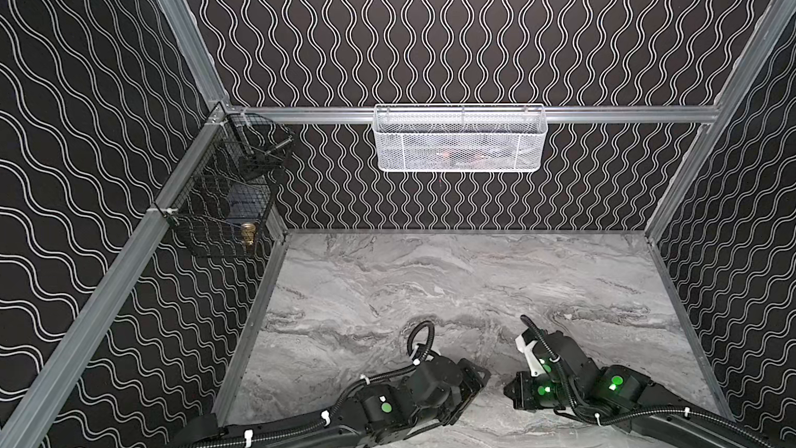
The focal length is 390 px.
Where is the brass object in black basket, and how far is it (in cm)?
(246, 232), 82.8 cm
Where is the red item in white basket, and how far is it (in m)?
(446, 154), 0.973 m
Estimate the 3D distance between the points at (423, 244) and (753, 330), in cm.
83.8
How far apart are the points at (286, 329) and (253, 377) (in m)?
0.14
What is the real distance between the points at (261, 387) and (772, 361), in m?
1.10
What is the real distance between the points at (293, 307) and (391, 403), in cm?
56.9
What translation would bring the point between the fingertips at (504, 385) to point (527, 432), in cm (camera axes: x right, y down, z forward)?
6.1, 11.9, 6.3
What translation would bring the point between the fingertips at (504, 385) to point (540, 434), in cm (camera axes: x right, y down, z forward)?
8.6, 12.2, 6.0
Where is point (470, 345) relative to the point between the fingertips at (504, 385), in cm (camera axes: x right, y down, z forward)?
-5.7, -4.7, 18.8
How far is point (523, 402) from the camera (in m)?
0.68
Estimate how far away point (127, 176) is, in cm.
66.6
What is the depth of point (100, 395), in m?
0.62
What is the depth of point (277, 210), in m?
1.20
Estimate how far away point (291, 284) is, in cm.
109.4
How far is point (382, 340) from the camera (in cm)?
99.0
